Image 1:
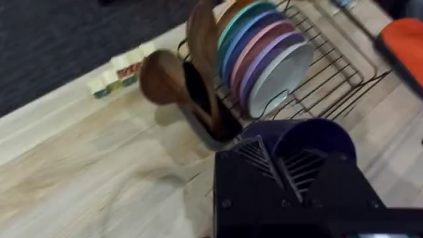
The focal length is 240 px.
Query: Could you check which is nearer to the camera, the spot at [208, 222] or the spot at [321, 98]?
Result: spot at [208, 222]
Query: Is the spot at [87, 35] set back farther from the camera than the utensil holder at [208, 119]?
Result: Yes.
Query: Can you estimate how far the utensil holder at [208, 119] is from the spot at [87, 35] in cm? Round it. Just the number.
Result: 155
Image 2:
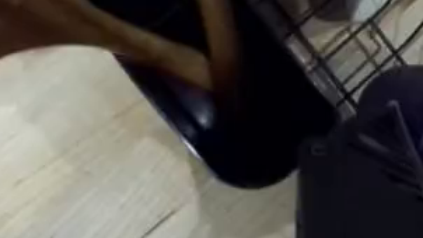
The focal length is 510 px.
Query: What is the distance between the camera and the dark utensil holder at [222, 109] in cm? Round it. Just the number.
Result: 24
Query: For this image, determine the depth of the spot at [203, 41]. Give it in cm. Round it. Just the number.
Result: 22
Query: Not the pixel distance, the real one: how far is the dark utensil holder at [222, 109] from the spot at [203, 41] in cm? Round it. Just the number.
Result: 4
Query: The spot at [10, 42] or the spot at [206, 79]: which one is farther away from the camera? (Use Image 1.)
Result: spot at [10, 42]
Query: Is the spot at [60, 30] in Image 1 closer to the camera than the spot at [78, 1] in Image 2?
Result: No.
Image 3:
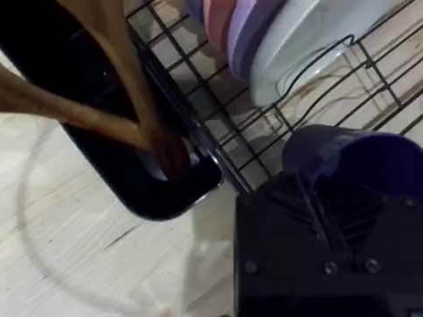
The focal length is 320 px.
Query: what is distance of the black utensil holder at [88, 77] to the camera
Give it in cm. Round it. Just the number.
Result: 26
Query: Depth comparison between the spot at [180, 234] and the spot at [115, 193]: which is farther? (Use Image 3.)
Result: spot at [180, 234]
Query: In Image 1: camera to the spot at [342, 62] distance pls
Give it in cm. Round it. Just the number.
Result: 63
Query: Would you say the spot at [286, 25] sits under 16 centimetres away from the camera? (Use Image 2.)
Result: No.
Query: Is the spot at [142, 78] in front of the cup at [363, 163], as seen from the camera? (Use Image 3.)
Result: Yes.
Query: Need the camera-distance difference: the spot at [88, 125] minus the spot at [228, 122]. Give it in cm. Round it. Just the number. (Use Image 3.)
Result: -14
